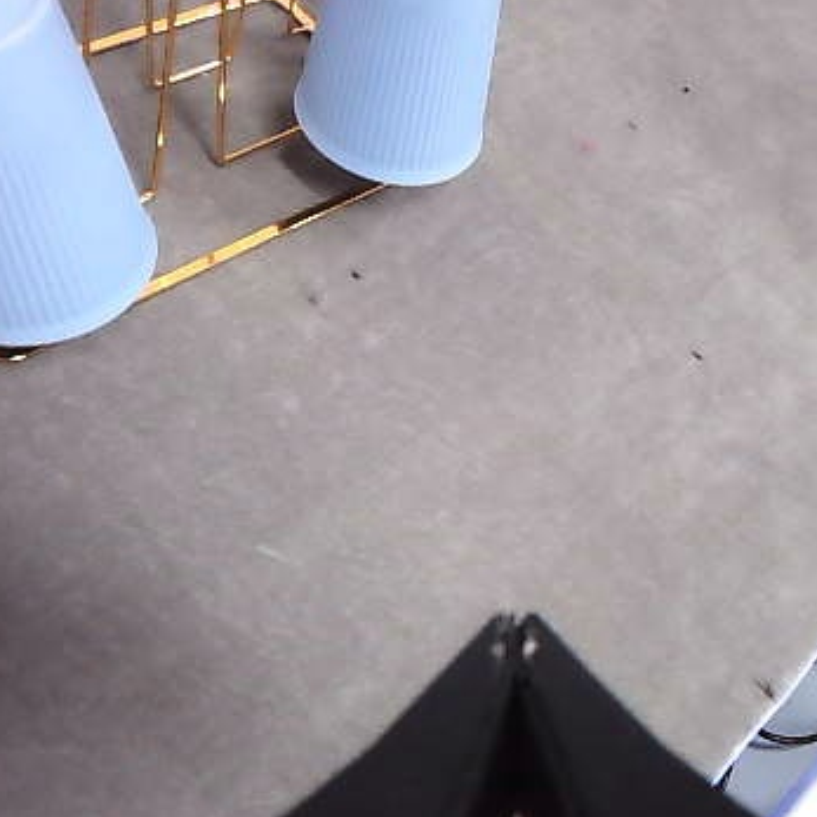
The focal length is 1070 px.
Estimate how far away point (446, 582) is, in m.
0.418
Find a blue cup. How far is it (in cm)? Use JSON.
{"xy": [389, 102], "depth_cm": 42.0}
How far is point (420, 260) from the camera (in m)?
0.497
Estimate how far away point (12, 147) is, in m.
0.322
